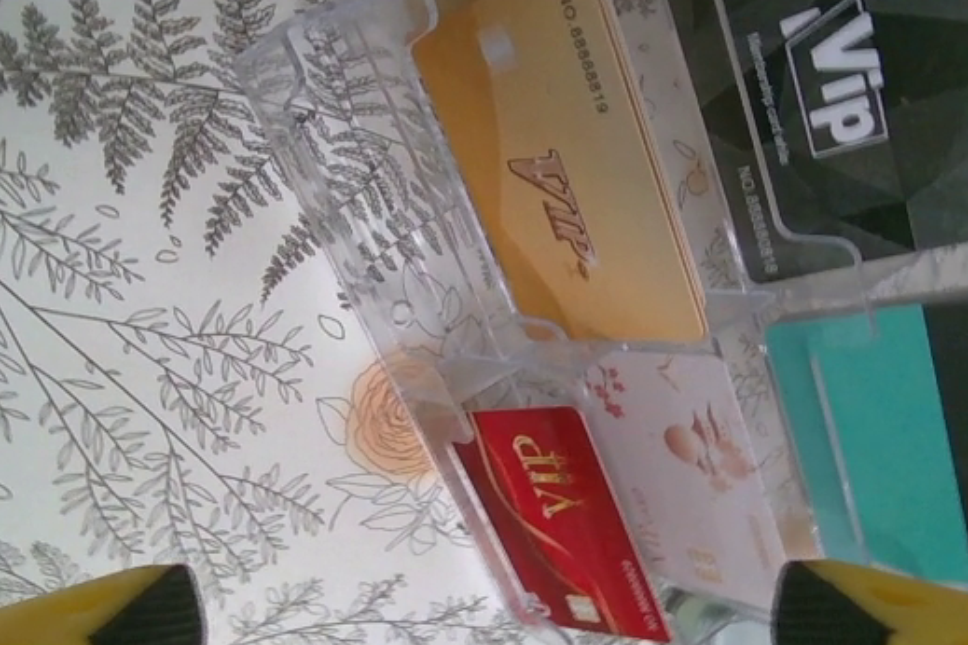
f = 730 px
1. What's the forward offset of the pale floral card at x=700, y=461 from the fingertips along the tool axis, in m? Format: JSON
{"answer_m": 0.089}
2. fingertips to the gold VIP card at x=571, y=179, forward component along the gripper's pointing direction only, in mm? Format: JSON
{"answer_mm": 100}
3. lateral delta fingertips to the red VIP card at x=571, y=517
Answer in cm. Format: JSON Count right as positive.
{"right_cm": 2.6}
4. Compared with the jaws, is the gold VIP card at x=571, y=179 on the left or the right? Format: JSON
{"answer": "right"}
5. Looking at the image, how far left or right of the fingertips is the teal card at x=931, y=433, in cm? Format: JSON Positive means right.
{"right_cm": 11.0}
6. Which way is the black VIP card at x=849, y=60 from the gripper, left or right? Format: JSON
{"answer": "right"}
